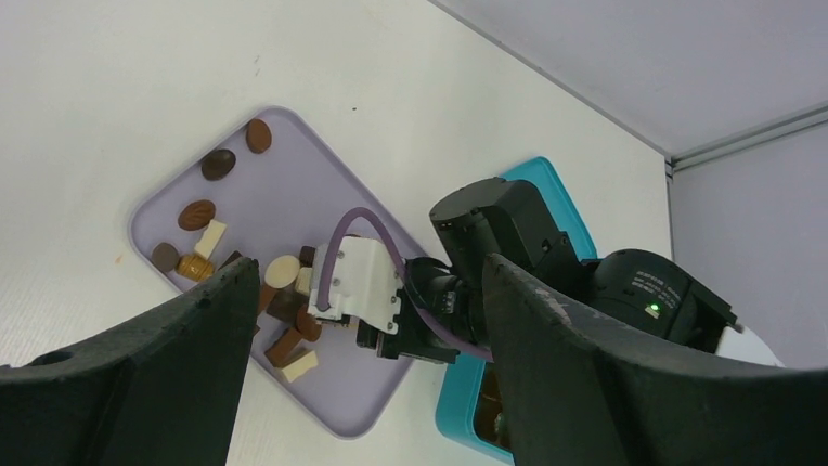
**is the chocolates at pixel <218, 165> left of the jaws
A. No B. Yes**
B. Yes

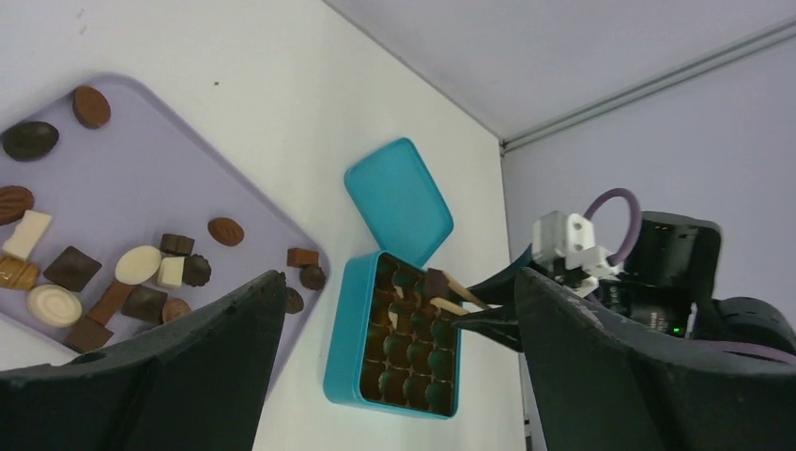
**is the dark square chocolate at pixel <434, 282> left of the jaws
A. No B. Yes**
A. No

